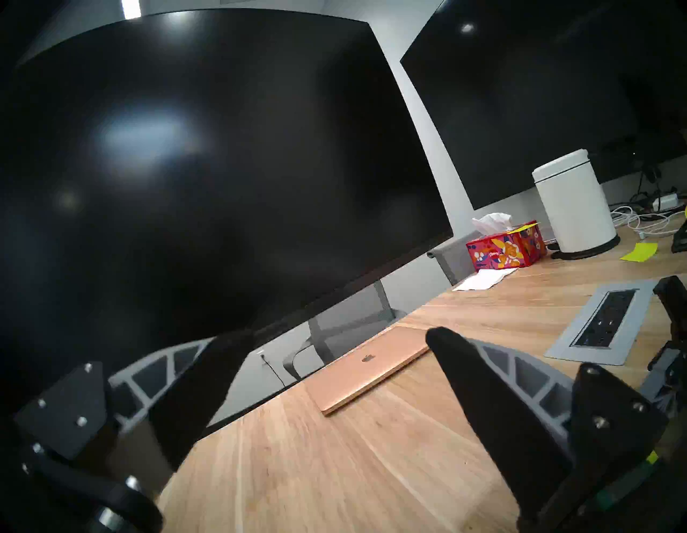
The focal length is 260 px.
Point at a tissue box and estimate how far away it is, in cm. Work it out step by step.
Pixel: (514, 248)
Edge pixels: (472, 262), (542, 239)
Span in the image = sqrt((542 - 472)^2 + (262 - 239)^2) = 74 px
Real span ≈ 24.7 cm
Distance from the camera = focal length * real span / span in the image = 260 * 24.7 / 74 = 86.8 cm
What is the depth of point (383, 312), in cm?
125.3
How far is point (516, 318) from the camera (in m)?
0.499
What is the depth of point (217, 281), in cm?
21.3
